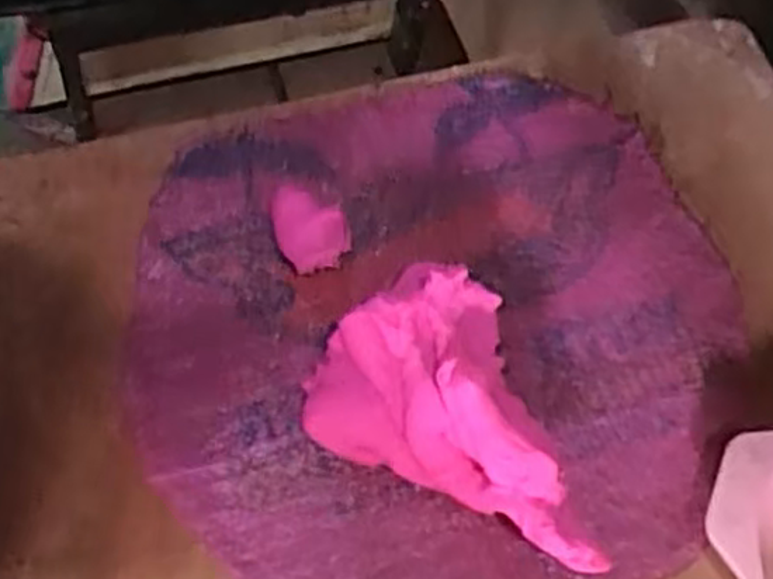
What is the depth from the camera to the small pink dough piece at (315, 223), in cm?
53.3
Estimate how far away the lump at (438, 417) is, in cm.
48.1
